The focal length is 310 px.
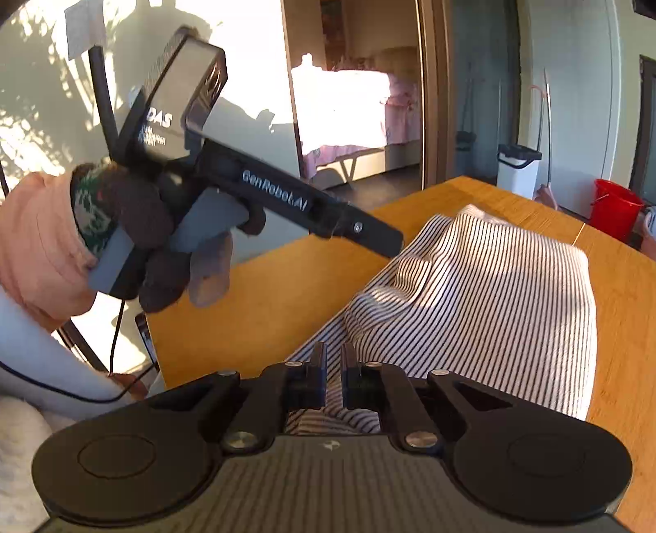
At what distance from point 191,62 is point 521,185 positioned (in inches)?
65.03

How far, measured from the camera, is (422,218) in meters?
0.411

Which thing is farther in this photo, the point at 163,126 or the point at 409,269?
the point at 409,269

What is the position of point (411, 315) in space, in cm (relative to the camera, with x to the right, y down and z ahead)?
(5.5, 2.6, 20.6)

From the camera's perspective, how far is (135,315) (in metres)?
0.672

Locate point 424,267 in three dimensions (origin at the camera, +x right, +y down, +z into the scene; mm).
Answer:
(75, -9, 243)

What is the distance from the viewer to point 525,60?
4.100ft

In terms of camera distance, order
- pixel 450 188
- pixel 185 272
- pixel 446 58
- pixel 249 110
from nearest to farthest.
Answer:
pixel 185 272 < pixel 450 188 < pixel 249 110 < pixel 446 58

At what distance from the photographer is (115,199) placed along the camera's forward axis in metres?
0.138

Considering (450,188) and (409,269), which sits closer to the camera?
(409,269)

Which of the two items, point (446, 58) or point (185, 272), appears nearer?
point (185, 272)

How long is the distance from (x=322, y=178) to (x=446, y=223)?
4.708ft

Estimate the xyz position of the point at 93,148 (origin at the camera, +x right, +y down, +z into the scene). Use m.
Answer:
(-0.504, -0.276, 0.451)

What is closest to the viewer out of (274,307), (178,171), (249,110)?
(178,171)

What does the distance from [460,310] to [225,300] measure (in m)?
0.220

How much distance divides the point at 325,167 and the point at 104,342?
4.573 feet

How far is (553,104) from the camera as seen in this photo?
1.267 meters

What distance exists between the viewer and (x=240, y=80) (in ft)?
1.924

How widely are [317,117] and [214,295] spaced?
1.465 meters

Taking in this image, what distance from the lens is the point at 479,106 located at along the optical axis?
61.48 inches

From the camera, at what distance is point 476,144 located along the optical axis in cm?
170.9

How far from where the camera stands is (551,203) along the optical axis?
54.83 inches

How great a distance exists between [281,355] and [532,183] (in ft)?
5.522
